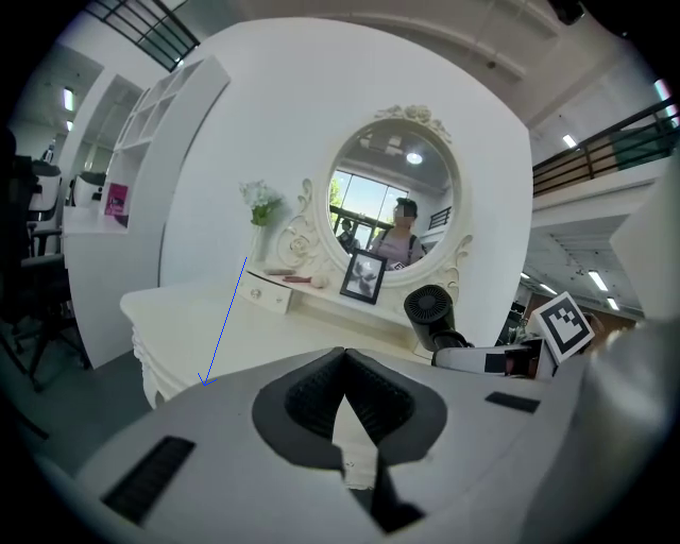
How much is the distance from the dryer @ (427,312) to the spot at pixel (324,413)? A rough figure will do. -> 19 cm
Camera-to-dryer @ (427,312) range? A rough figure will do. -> 21 cm
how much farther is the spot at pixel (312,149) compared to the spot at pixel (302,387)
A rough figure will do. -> 42 cm
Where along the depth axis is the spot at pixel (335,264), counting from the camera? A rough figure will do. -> 52 cm
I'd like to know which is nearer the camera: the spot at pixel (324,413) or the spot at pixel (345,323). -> the spot at pixel (324,413)
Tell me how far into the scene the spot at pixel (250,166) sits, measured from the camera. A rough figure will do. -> 53 cm
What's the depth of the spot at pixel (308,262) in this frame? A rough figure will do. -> 53 cm
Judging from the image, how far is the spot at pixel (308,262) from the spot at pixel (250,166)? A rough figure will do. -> 48 cm
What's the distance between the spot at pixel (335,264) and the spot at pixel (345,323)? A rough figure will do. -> 19 cm
